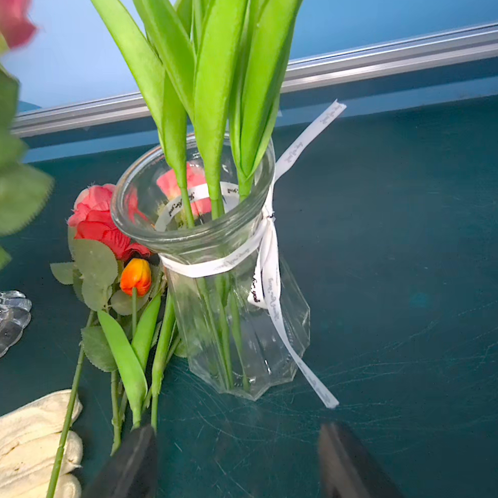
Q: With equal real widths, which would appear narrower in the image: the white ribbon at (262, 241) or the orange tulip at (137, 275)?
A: The orange tulip
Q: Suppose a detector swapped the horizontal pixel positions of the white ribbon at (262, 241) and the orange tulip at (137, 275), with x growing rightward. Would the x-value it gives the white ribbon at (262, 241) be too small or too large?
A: Too small
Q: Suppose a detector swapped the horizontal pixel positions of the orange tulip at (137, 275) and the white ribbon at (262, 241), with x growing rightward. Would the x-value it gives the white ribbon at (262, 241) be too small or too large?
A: Too small
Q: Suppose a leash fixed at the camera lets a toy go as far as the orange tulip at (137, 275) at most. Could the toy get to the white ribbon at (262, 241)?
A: Yes
